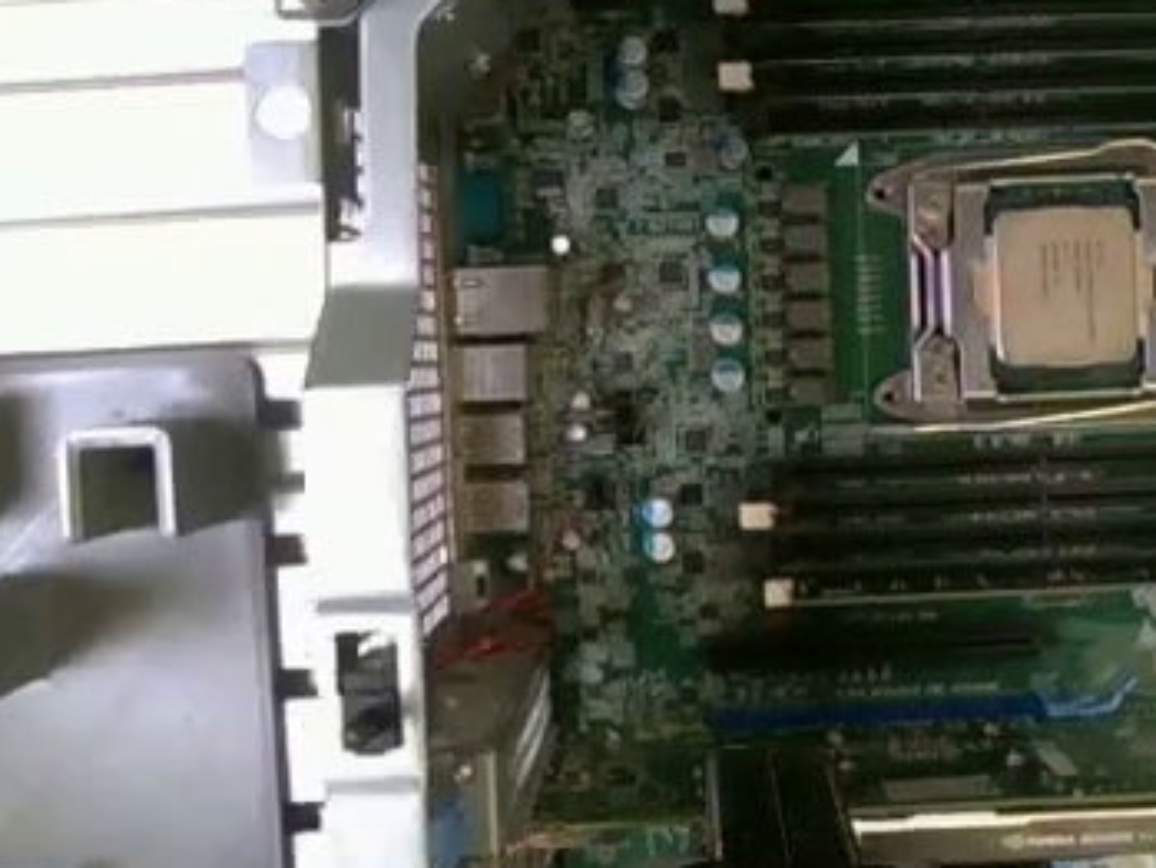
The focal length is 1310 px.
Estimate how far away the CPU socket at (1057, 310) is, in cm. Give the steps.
Real size: about 7.4 cm
Opposite edges: (1052, 153), (1061, 424)
Size in the image = sqrt((1061 - 1052)^2 + (424 - 153)^2) = 271 px
Distance = focal length * real size / size in the image = 1310 * 7.4 / 271 = 35.8 cm
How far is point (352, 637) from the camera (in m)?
0.209
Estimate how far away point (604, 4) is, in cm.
35.7
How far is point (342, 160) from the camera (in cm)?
22.3
